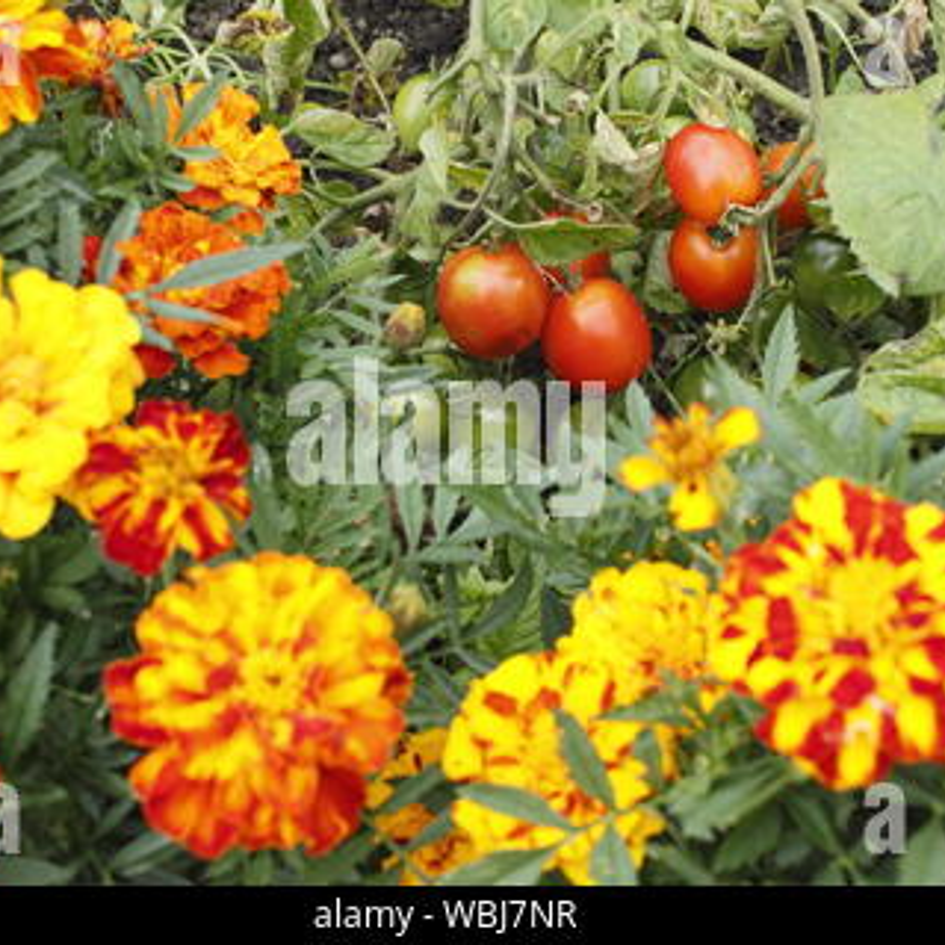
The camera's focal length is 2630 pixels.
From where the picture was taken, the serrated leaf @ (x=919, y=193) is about 80.0 centimetres away.
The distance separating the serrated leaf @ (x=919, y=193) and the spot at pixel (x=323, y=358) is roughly 20.3 centimetres.
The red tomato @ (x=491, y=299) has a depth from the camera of 82.9 centimetres.
